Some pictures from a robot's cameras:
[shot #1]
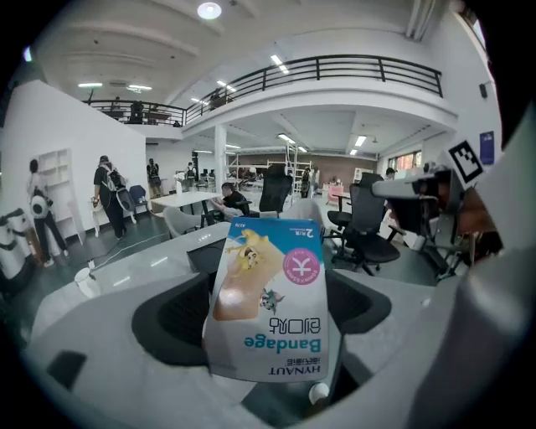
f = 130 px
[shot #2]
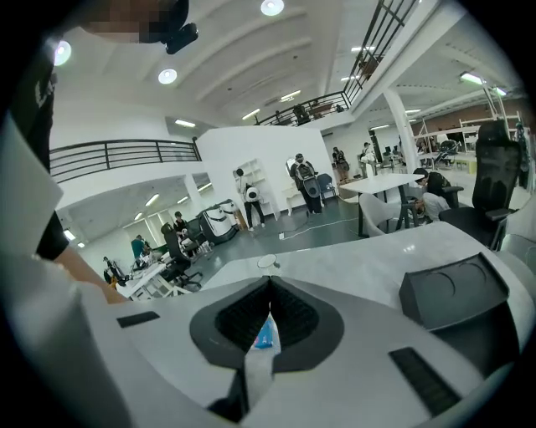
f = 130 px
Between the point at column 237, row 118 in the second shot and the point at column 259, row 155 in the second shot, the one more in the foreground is the point at column 259, row 155 in the second shot.
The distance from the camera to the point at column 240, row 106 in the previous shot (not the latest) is 8.4 ft.
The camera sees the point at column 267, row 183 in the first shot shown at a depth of 5.7 ft.
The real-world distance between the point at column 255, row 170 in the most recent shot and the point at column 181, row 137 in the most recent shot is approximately 16.2 ft.
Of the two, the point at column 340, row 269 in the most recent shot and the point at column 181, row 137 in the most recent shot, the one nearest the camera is the point at column 340, row 269 in the most recent shot.
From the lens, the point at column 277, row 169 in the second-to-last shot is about 5.2 ft away.
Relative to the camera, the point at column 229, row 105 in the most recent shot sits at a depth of 17.8 ft.
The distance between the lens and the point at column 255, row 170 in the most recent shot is 12.3 ft.
